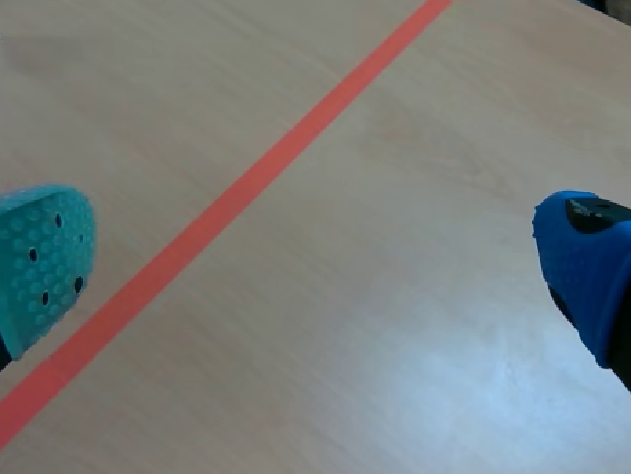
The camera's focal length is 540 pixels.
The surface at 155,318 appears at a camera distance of 348 mm.
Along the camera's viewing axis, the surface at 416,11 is 518 mm out.
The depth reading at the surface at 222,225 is 383 mm.
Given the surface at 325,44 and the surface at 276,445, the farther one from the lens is the surface at 325,44.
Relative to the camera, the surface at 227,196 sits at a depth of 395 mm.
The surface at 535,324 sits 360 mm from the camera.
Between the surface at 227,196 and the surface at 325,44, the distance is 184 mm.
